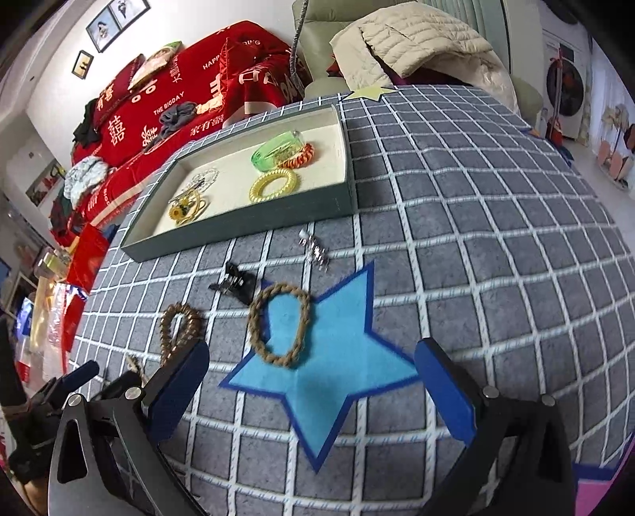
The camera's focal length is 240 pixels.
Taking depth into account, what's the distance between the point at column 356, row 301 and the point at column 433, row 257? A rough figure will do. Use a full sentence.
Between the point at column 356, row 301 and the point at column 433, row 257, the distance is 0.06 metres.
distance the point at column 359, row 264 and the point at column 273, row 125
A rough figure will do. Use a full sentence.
Taking depth into account, the point at column 359, row 264 and the point at column 273, row 125 are 0.28 metres apart.
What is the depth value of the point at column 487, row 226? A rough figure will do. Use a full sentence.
Relative to the camera, the point at column 487, row 226 sits at a depth of 0.16 metres.
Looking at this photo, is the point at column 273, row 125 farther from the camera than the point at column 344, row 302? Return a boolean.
True
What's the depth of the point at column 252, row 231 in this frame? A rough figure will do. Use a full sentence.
The point at column 252, row 231 has a depth from the camera of 0.22 metres.
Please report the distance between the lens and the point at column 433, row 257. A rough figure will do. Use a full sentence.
From the viewpoint of this photo, the point at column 433, row 257 is 0.16 metres away.
